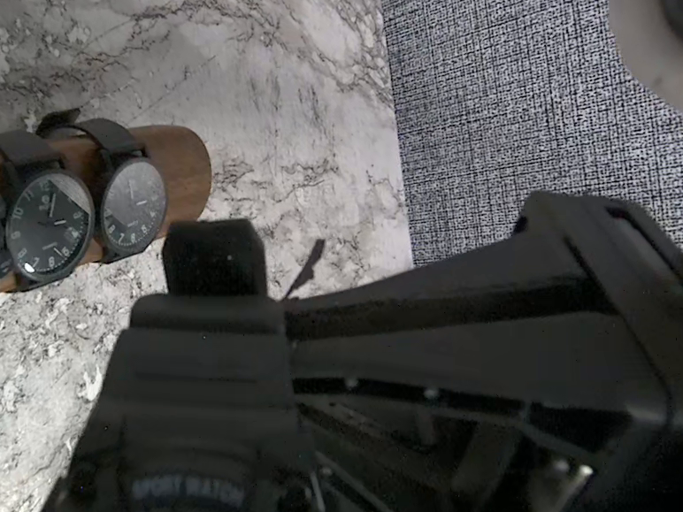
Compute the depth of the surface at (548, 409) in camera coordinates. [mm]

The camera is 110 mm from the surface at (548, 409).

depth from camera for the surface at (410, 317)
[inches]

Its depth is about 4.9 in.

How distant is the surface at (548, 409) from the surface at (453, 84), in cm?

Roughly 69.5 cm.

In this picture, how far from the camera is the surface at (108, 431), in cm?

About 7.7 cm.

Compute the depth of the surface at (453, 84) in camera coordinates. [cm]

Depth: 76.4 cm.

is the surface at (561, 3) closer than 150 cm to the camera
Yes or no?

Yes

